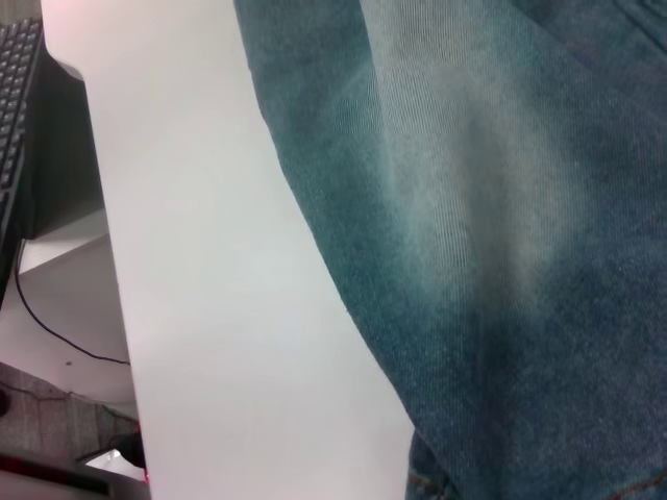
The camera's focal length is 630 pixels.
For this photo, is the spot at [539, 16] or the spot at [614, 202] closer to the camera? The spot at [614, 202]
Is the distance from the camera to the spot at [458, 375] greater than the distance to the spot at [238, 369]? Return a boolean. False
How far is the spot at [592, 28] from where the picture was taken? 26.3 cm
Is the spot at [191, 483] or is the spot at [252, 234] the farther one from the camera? The spot at [252, 234]
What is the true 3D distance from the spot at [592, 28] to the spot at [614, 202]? 8.1 cm
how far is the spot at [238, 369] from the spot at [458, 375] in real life 9.5 cm
